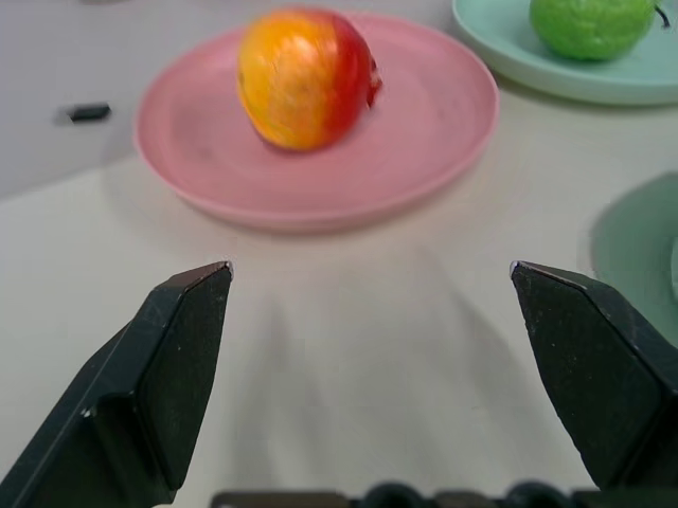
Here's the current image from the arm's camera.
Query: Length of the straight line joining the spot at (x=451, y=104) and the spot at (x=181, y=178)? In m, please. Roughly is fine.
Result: 0.15 m
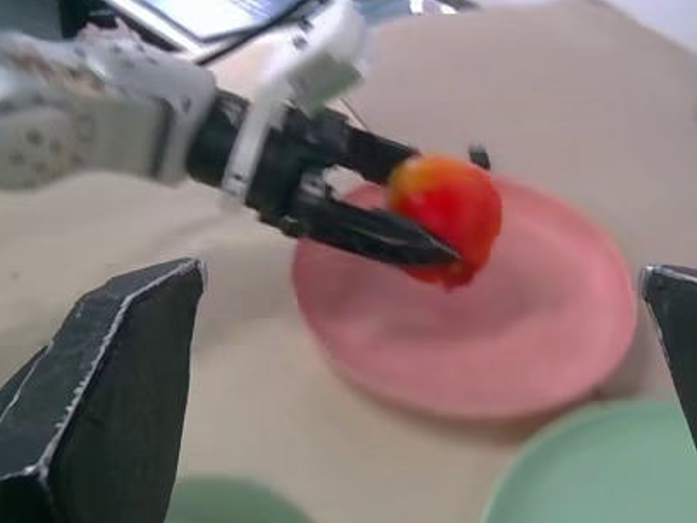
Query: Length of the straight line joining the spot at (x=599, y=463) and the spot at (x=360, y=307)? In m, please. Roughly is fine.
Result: 0.14 m
